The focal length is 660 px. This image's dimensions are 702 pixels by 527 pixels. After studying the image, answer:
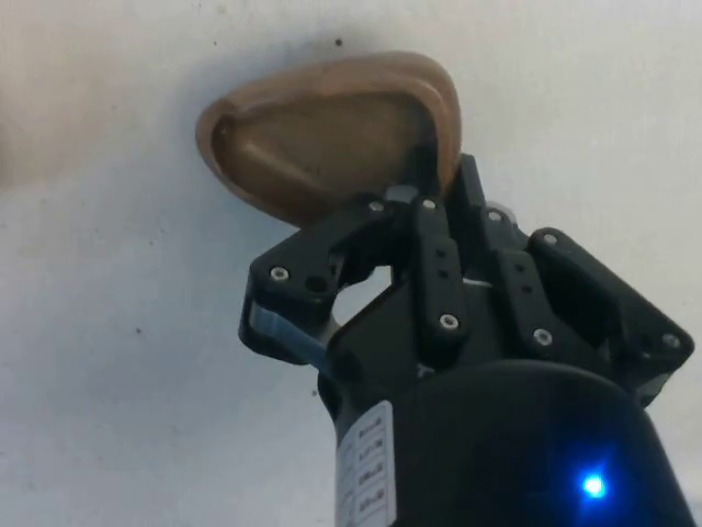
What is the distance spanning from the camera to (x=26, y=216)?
30.1 cm

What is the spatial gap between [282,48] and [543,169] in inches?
5.67

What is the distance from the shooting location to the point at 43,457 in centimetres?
41.2

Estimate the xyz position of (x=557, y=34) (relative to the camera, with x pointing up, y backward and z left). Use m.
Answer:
(0.103, -0.289, -0.088)

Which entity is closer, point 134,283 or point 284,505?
point 134,283

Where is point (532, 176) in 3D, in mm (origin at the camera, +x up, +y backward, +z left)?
(50, -336, -90)

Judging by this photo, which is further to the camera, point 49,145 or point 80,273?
point 80,273

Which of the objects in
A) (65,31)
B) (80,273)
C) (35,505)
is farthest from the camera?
(35,505)

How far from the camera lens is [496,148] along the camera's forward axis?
1.055ft

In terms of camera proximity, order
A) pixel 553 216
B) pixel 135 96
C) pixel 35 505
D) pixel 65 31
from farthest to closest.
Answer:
pixel 35 505 > pixel 553 216 > pixel 135 96 > pixel 65 31

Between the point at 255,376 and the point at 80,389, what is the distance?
0.318 ft

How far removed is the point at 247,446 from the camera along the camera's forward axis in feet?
1.45

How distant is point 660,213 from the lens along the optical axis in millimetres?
367

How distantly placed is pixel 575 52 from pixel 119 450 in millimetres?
344

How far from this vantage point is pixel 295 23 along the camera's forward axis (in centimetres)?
26.6

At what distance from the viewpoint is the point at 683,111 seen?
0.33 metres

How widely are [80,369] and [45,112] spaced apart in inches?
6.08

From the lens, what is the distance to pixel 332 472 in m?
0.48

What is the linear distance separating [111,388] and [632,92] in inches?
12.39

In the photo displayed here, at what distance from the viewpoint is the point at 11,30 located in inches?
9.80

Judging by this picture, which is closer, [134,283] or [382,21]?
[382,21]

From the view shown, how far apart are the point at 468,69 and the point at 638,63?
0.263 feet

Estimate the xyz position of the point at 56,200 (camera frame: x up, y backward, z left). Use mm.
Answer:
(33, -299, 132)
